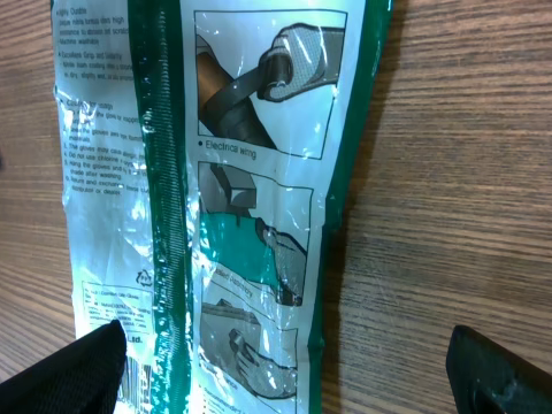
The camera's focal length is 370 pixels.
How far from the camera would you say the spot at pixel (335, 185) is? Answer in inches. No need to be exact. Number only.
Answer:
4
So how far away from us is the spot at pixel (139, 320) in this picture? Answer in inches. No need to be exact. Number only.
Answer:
6
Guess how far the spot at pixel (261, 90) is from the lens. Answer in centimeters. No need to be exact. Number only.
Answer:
11
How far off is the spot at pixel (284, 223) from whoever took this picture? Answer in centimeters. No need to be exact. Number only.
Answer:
11
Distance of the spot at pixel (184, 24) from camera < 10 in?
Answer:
Yes
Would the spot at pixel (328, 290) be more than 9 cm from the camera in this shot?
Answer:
Yes
